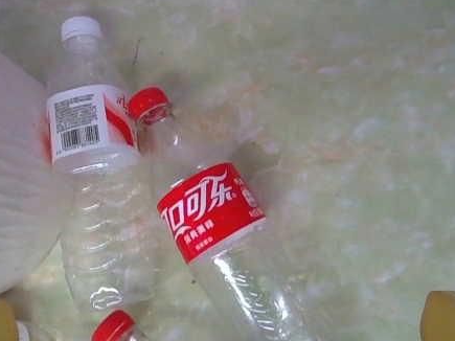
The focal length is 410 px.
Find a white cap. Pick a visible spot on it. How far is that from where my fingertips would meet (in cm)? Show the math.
Where the fingertips would meet: pixel (217, 317), depth ≈ 9.3 cm
White cap: pixel (80, 25), depth ≈ 32.6 cm
Forward = object depth − fingertip depth = 32.6 − 9.3 = 23.3 cm
Right of the fingertips ≈ -10.6 cm
Down from the fingertips ≈ -14.2 cm
Straight-line distance = √(forward² + right² + down²) = √(23.3² + (-10.6)² + (-14.2)²) = 29.3 cm
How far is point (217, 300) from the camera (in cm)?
27.2
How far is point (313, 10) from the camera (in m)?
0.33
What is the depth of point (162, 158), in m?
0.30
